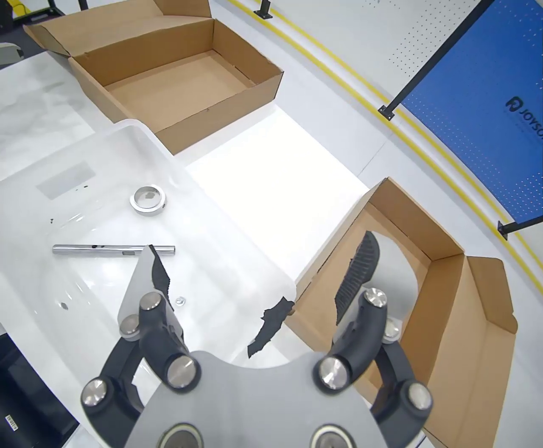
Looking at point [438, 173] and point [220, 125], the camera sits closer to point [220, 125].
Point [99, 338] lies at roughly 24 centimetres from the camera.
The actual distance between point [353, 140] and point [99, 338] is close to 161 centimetres.
